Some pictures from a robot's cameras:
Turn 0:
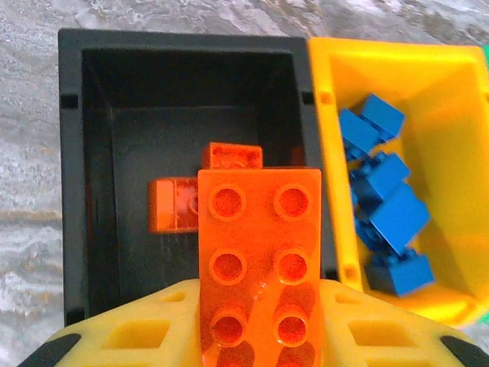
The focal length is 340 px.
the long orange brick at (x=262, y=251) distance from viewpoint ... 8.5 centimetres
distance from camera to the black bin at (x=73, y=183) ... 14.3 centimetres
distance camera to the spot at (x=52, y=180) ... 21.3 centimetres
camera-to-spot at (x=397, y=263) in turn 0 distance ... 22.3 centimetres
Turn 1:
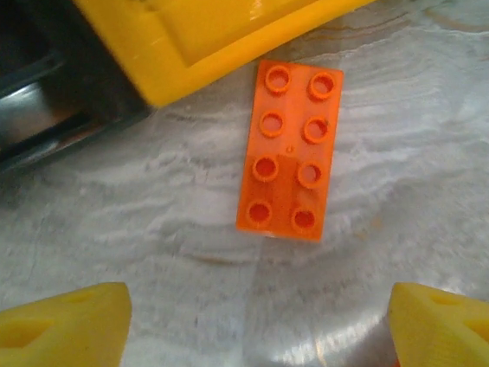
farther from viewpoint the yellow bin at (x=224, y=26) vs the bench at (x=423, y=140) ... the bench
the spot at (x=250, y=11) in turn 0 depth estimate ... 25.9 centimetres
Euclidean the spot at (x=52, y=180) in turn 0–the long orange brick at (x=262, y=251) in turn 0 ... 18.0 centimetres
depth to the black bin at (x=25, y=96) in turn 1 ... 9.3 centimetres
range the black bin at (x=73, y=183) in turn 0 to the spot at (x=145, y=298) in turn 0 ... 8.4 centimetres
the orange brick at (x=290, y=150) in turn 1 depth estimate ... 12.3 centimetres
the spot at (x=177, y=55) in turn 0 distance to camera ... 16.4 centimetres
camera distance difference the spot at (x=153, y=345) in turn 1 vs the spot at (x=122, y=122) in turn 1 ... 2.9 centimetres
